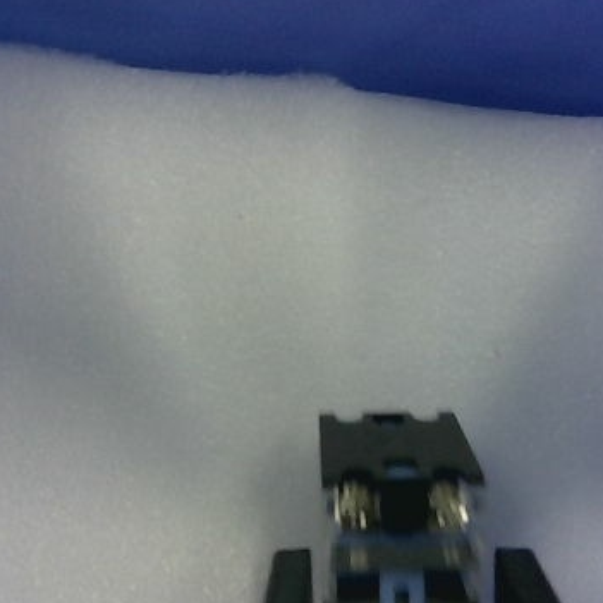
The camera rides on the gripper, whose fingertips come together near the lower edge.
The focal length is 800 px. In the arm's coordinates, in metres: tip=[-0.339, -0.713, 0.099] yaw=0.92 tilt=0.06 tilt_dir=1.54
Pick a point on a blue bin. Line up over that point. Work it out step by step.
Blue bin: at (502, 12)
Spot straight below the gripper: (402, 596)
Offset right in the picture ≈ 0.025 m
Offset up in the picture ≈ 0.119 m
Picture right, in the arm's axes = (cos(yaw), sin(yaw)) = (cos(0.92), sin(0.92)) = (0.606, 0.796)
Picture up, in the arm's axes = (-sin(yaw), cos(yaw)) = (-0.796, 0.606)
Move = offset right × picture right + offset up × picture up = 0.025 × (0.606, 0.796) + 0.119 × (-0.796, 0.606) = (-0.080, 0.092) m
New position = tip + move = (-0.339, -0.713) + (-0.080, 0.092) = (-0.419, -0.621) m
Length of the move = √((-0.080)² + 0.092²) = 0.122 m
Lined up before moving (within 0.02 m)? 0.122 ≥ 0.02, so no
